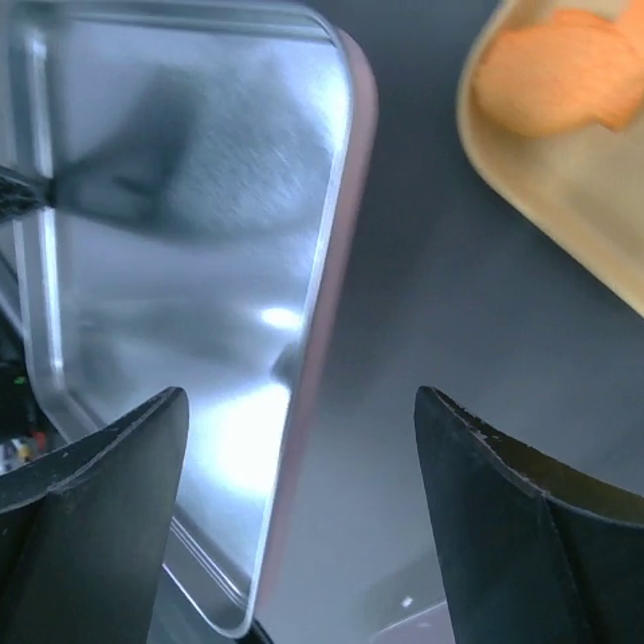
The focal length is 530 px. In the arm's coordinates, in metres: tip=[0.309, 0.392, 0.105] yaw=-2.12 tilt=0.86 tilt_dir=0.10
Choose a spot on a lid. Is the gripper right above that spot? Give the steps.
Lid: at (199, 133)
Spot straight below the gripper: (425, 337)
Error right in the image ≈ -0.049 m
Error up in the image ≈ 0.077 m
Image right, in the arm's axes = (cos(yaw), sin(yaw)) = (cos(-2.12), sin(-2.12)) = (-0.522, -0.853)
Image up, in the arm's axes = (-sin(yaw), cos(yaw)) = (0.853, -0.522)
Move = error right × image right + error up × image up = -0.049 × (-0.522, -0.853) + 0.077 × (0.853, -0.522) = (0.091, 0.002) m
Goal = tip + move = (0.309, 0.392) + (0.091, 0.002) = (0.400, 0.394) m
Distance to move = √(0.091² + 0.002²) = 0.091 m
Lined up (within 0.02 m)? 0.091 ≥ 0.02, so no
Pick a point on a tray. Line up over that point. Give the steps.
Tray: at (643, 201)
Spot straight below the gripper: (425, 337)
Error right in the image ≈ 0.072 m
Error up in the image ≈ 0.056 m
Image right, in the arm's axes = (cos(yaw), sin(yaw)) = (cos(-2.12), sin(-2.12)) = (-0.522, -0.853)
Image up, in the arm's axes = (-sin(yaw), cos(yaw)) = (0.853, -0.522)
Move = error right × image right + error up × image up = 0.072 × (-0.522, -0.853) + 0.056 × (0.853, -0.522) = (0.010, -0.091) m
Goal = tip + move = (0.309, 0.392) + (0.010, -0.091) = (0.319, 0.301) m
Distance to move = √(0.010² + (-0.091)²) = 0.092 m
Lined up before the move (within 0.02 m)? 0.092 ≥ 0.02, so no
